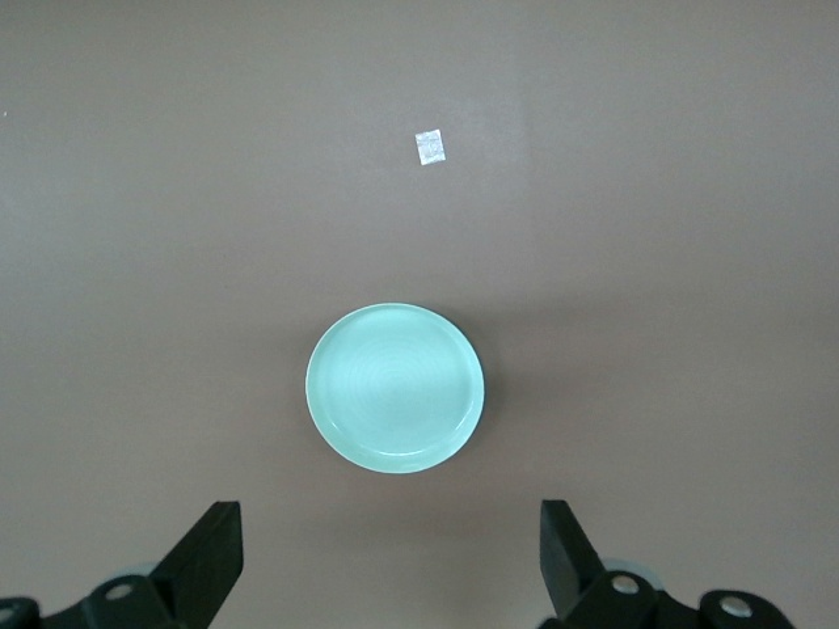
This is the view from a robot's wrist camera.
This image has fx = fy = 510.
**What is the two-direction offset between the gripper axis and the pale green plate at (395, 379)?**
left 20 millimetres / down 33 millimetres

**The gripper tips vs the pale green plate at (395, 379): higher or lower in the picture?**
lower

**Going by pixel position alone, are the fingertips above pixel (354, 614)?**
yes

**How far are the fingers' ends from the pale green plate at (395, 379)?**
375 millimetres

